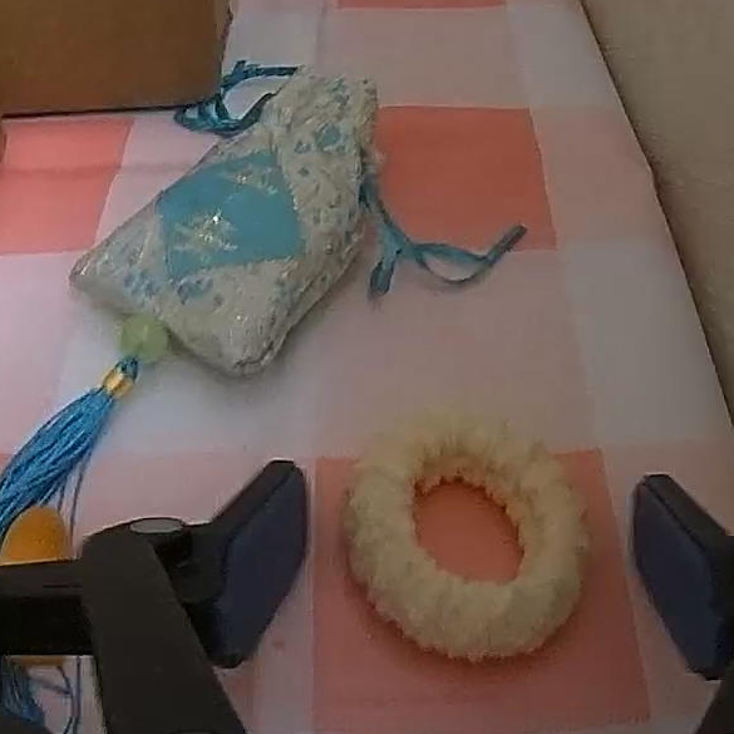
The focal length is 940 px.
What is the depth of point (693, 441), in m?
0.184
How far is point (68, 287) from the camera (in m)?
0.198
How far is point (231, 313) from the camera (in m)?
0.175
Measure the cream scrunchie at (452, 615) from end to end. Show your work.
Actual size ≈ 4.1 cm
Endpoints: (345, 515), (587, 557)
Apparent size = √((587 − 345)² + (557 − 515)²) = 246 px
